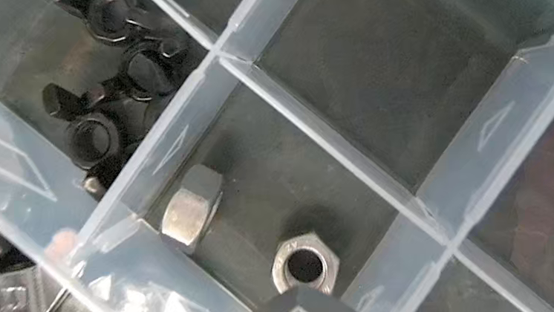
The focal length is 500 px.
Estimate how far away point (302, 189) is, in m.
0.177
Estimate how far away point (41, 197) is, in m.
0.143
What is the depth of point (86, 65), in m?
0.181
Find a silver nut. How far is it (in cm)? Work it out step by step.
Position in the image: (304, 264)
Opposite edges: (274, 261), (339, 264)
Size in pixels = √((339 − 274)² + (264 − 261)²) = 65 px
Real size ≈ 2.2 cm
Distance = focal length × real size / size in pixels = 500 × 2.2 / 65 = 16.9 cm
